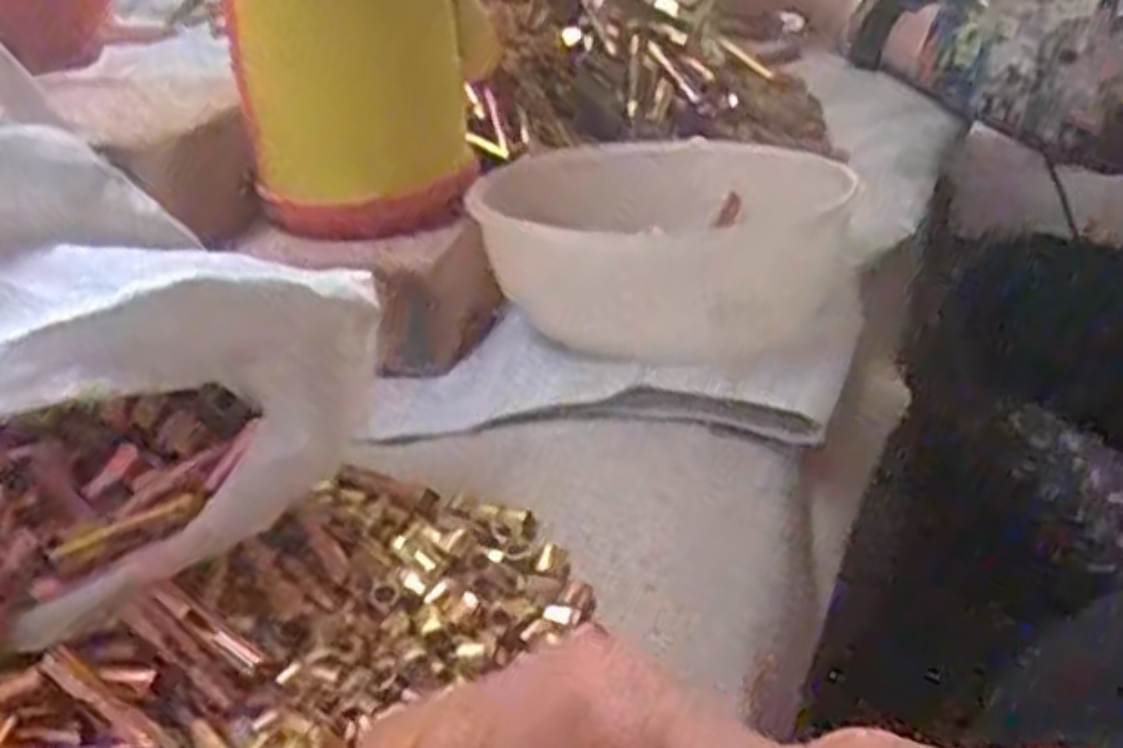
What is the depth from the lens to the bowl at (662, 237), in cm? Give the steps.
Edges: (466, 209), (859, 184)
Physical size across the line of sight ~ 16.5 cm
Size in pixels = sqrt((859 - 466)**2 + (209 - 184)**2) = 394 px
Focal length ~ 1210 px
Depth = focal length * physical size / size in pixels = 1210 * 16.5 / 394 = 50.7 cm
